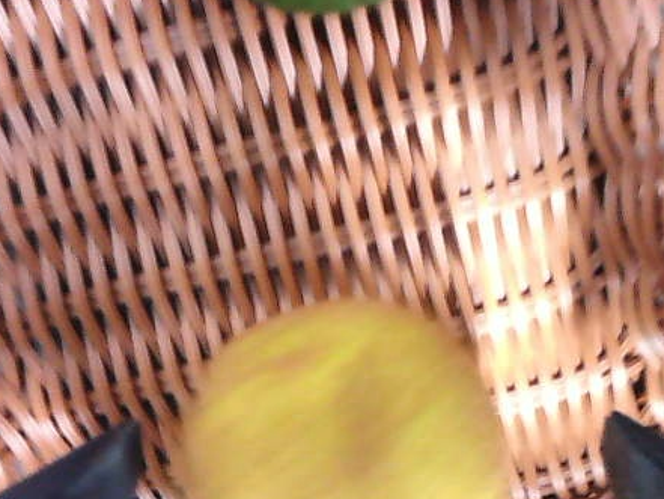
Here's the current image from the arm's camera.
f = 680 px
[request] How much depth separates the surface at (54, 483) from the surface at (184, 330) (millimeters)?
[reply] 50
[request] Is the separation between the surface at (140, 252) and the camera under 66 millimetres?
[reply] no
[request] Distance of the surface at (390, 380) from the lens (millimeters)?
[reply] 99
